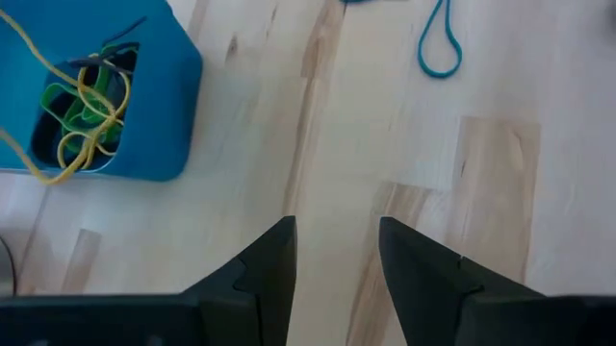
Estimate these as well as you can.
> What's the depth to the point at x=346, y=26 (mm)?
223
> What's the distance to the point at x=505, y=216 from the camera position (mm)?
174
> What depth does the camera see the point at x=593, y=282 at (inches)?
6.2
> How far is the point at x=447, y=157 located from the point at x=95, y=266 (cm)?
26.2
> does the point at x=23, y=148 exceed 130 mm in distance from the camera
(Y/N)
Y
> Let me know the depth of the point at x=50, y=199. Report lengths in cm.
25.8
